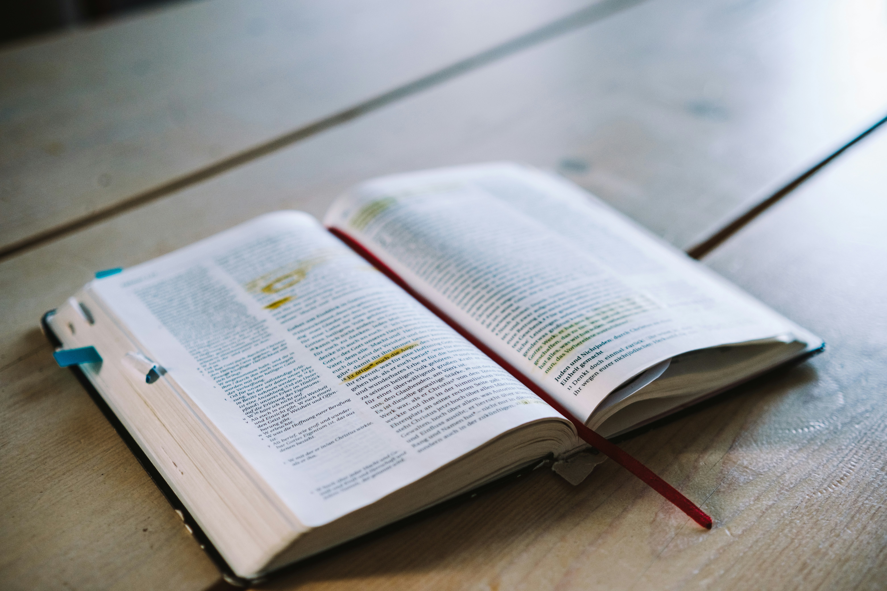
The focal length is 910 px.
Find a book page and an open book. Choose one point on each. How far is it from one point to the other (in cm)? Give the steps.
Book page: at (314, 364), depth: about 32.6 cm
Open book: at (382, 366), depth: about 32.2 cm
Difference in the image plane: about 2.5 cm
Depth difference = 32.6 - 32.2 = 0.4 cm
Total distance = sqrt(difference in the image plane^2 + depth difference^2) = sqrt(2.5^2 + 0.4^2) = 2.5 cm
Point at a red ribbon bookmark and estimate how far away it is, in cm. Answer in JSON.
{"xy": [544, 395], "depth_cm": 32.5}
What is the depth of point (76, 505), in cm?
30.2
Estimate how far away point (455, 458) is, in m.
0.289
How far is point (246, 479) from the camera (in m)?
0.287
